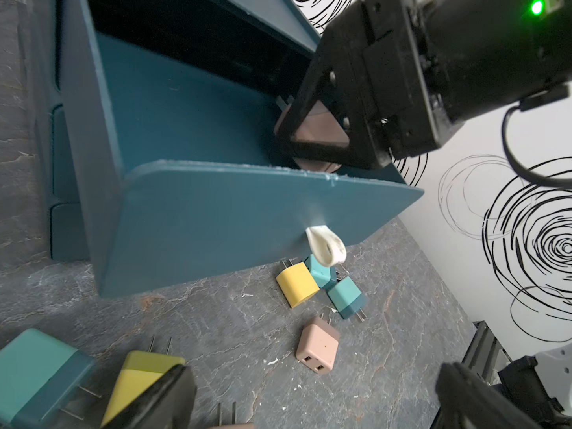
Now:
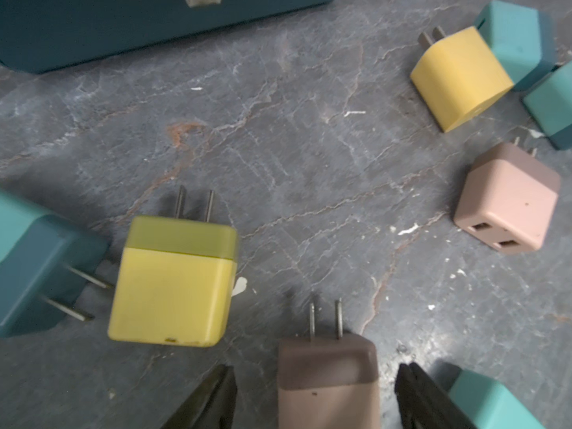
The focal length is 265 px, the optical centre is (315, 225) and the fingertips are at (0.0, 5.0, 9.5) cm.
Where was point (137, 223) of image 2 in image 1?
[133, 354]
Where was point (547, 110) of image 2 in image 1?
[336, 299]
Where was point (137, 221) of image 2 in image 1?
[132, 353]
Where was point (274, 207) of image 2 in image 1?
[199, 348]
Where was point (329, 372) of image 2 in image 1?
out of view
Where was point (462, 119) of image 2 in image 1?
[299, 302]
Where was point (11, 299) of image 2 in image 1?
[52, 402]
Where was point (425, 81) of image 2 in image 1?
[282, 282]
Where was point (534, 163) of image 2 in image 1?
[327, 325]
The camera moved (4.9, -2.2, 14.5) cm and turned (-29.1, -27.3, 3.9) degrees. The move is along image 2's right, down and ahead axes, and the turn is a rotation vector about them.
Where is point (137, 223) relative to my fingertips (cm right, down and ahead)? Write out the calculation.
In image 1: (133, 354)
Lens distortion: small
With the camera's turn undone = (133, 354) rotated by (29.1, 27.3, -3.9) degrees = (294, 206)
Disparity in x = 294 - 137 = 157 px
Pixels from centre = 294 - 315 = -21 px
Depth = (focal length * move right - pixels from centre * move ahead) / disparity = (265 * 4.9 - (-21) * 14.5) / 157 = (1298.5 - (-304.5)) / 157 = 1603 / 157 = 10.2 cm
Right of the camera = (x - centre x) * depth / focal length = (137 - 315) * 10.2 / 265 = -6.9 cm
Down from the camera = (y - centre y) * depth / focal length = (223 - 225) * 10.2 / 265 = -0.1 cm
From the fingertips = (right, down, depth) - fingertips = (-6.9, -0.1, 10.2) - (0.0, 5.0, 9.5) = (-6.9, -5.1, 0.7) cm
Is that point where the fingertips would close? no
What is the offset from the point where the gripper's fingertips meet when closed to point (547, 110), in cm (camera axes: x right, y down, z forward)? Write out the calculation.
In image 1: (336, 299)
Lens distortion: small
With the camera's turn undone = (336, 299) rotated by (29.1, 27.3, -3.9) degrees = (483, 152)
Disparity in x = 483 - 547 = -64 px
Pixels from centre = 483 - 315 = 168 px
Depth = (focal length * move right - pixels from centre * move ahead) / disparity = (265 * 4.9 - 168 * 14.5) / (-64) = (1298.5 - 2436) / (-64) = -1137.5 / (-64) = 17.8 cm
Right of the camera ~ 15.7 cm
Down from the camera ~ -7.3 cm
From the fingertips = (right, down, depth) - fingertips = (15.7, -7.3, 17.8) - (0.0, 5.0, 9.5) = (15.7, -12.3, 8.3) cm
Is that point where the fingertips would close? no
